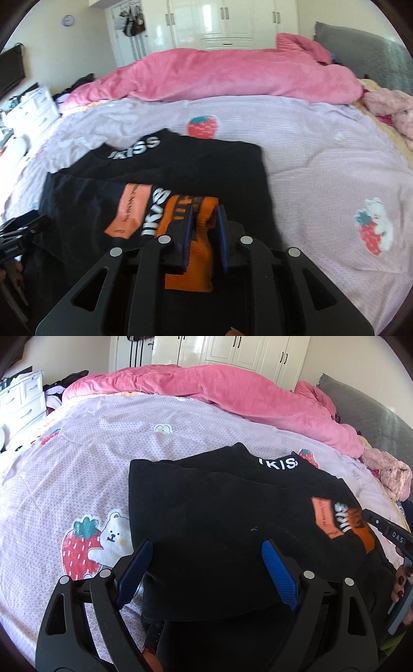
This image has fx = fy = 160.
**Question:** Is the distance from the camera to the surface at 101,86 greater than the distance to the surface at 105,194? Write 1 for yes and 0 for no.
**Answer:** 1

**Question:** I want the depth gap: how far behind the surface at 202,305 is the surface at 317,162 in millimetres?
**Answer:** 100 millimetres

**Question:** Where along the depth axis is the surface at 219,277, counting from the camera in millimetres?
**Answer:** 107 millimetres

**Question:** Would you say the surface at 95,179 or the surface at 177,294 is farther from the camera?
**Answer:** the surface at 95,179

